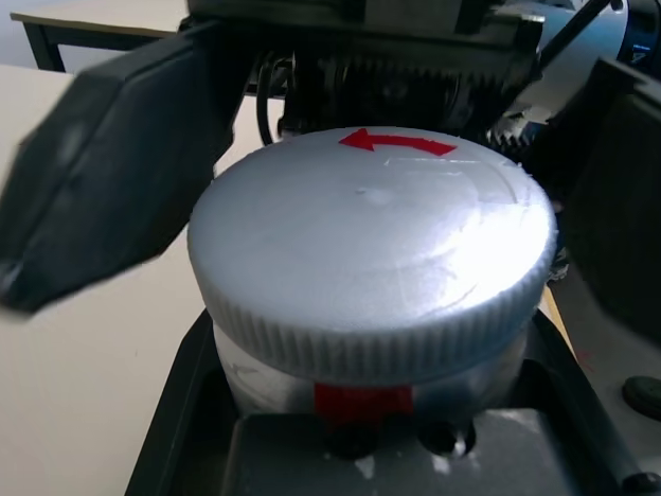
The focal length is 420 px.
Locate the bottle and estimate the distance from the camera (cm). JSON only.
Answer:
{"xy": [370, 280], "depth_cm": 6.0}

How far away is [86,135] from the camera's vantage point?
6.3cm

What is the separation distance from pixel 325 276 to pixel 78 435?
21.2 cm

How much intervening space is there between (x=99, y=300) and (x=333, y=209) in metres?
0.263

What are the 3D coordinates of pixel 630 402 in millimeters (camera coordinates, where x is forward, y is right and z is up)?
(1128, 815, -419)

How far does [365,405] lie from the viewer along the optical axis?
6.2cm

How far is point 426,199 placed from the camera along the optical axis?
0.072m

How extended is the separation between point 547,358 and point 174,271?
0.927 ft

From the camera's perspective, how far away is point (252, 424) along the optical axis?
2.49 inches

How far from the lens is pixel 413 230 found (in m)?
0.067

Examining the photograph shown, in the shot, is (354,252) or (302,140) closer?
(354,252)

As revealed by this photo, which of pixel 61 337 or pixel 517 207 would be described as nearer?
pixel 517 207

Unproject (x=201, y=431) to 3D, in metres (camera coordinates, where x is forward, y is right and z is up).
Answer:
(0.077, -0.024, -0.034)

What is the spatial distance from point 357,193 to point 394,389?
1.32 inches

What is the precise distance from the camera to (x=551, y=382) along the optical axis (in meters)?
0.076

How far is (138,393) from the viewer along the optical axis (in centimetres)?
22.8

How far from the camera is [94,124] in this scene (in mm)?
63

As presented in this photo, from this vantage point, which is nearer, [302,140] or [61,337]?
[302,140]
